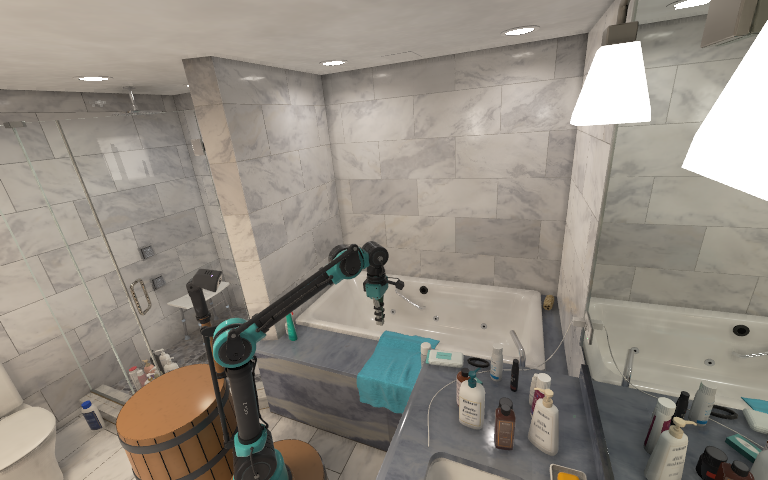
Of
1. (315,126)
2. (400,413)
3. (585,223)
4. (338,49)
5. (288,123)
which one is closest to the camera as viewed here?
(585,223)

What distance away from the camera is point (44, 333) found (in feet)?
7.521

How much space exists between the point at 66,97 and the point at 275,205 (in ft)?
5.766

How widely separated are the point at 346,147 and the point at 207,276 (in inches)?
71.64

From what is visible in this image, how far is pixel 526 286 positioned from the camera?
253.3 cm

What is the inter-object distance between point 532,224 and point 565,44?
1.135 meters

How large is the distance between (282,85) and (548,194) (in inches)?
77.01

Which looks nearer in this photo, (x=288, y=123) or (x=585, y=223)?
(x=585, y=223)

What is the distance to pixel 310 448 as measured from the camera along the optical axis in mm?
1297

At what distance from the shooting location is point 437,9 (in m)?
1.227

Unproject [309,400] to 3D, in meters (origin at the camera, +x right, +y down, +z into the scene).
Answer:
(-0.497, 1.070, 2.153)

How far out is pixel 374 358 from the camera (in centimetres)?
198.3

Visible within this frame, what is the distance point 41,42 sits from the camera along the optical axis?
1.212m

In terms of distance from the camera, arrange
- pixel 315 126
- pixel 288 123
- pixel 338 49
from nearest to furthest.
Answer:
pixel 338 49 < pixel 288 123 < pixel 315 126

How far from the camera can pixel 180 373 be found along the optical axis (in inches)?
53.58

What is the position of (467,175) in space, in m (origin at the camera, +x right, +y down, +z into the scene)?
(0.622, -0.481, 2.408)

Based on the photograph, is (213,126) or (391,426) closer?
(213,126)

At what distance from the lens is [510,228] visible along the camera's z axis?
7.951 ft

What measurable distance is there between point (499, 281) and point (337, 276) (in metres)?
1.959

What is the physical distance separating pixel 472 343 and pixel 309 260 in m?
1.479

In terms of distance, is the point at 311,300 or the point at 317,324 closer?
the point at 317,324

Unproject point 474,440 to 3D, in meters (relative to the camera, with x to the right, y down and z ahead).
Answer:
(0.323, 0.715, 1.152)

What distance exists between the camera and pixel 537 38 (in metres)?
1.903
